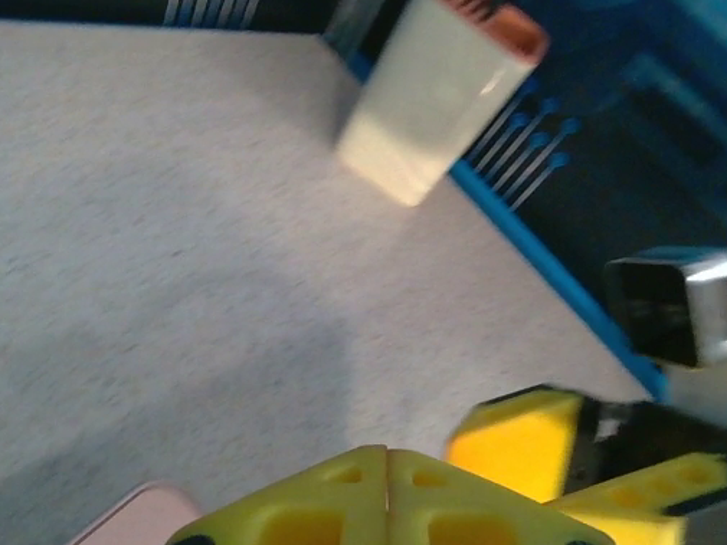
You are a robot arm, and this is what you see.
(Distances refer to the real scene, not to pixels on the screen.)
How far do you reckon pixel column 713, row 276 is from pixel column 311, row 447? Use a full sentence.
As the crow flies, pixel column 713, row 276 to pixel column 311, row 447 is 27.8 centimetres.
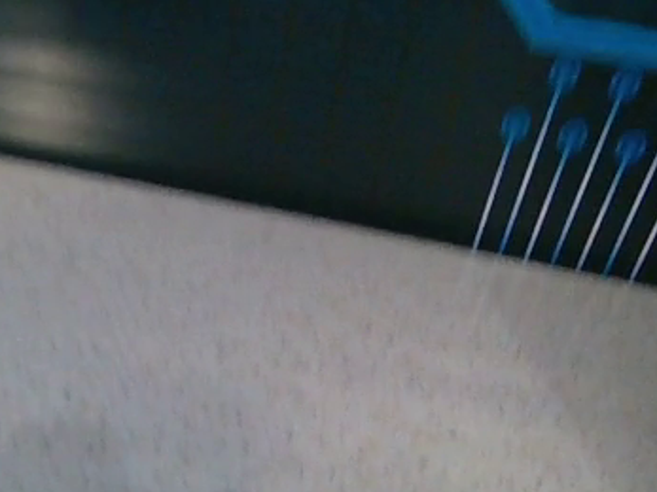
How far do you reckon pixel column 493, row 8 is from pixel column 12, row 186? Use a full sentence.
As the crow flies, pixel column 493, row 8 to pixel column 12, row 186 is 33.8 centimetres.
